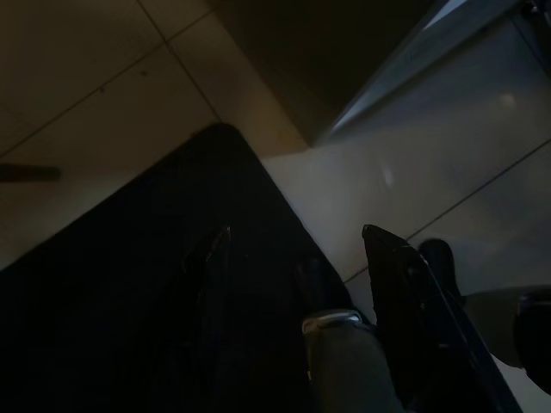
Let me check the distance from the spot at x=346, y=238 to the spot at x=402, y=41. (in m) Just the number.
0.459
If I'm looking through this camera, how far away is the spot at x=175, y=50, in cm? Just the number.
65.1
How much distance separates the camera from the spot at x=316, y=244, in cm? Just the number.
65.6
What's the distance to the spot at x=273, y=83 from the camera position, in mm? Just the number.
601
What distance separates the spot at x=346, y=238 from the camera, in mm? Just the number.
657
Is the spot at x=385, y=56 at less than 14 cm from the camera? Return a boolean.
False
